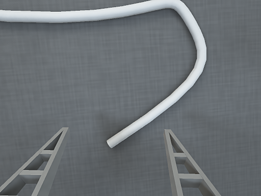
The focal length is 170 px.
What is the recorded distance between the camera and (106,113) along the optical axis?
0.419 ft

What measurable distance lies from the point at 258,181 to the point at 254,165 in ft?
0.051

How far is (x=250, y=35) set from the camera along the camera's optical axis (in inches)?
5.20

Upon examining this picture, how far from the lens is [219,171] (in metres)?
0.143

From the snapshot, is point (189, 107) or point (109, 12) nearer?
point (109, 12)

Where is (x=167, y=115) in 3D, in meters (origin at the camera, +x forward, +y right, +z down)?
(0.133, 0.030, 0.014)

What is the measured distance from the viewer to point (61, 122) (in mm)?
125

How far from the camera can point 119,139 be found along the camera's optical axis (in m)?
0.124

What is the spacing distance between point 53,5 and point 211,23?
11.5 cm

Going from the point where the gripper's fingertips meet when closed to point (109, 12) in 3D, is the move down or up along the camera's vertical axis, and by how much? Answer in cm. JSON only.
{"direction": "up", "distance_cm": 7.8}

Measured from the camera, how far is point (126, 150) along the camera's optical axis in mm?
133

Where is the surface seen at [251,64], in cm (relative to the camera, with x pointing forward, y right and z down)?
(13.5, 9.7, -2.7)

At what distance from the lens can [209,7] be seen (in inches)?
4.98

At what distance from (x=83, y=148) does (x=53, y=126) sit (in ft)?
0.092

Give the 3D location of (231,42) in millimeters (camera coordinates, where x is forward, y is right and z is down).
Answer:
(131, 79, -43)

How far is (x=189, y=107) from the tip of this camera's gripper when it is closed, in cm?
6.5

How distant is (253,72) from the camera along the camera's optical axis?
0.136 meters

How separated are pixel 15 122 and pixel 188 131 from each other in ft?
0.430

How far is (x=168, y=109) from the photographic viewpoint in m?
0.132

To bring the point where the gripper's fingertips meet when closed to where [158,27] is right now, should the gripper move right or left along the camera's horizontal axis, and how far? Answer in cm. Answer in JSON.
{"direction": "right", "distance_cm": 3.0}

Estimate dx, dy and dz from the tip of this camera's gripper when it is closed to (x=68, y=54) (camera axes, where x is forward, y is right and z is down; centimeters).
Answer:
(1.7, -3.6, -5.1)

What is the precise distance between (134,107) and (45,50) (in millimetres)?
76

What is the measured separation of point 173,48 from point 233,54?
0.159 ft
